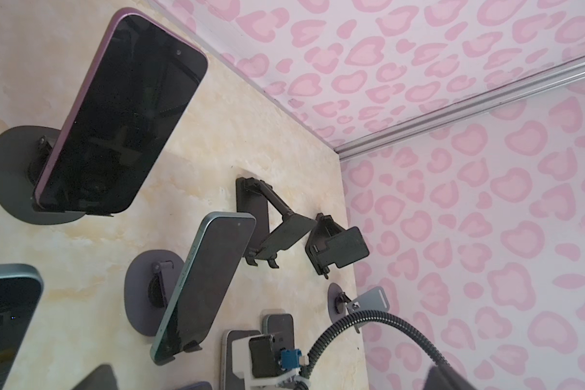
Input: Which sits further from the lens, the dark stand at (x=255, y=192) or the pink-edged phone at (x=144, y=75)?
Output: the dark stand
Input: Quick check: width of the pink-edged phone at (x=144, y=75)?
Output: 2.7 inches
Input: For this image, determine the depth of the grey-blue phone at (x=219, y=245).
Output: 11.6 inches
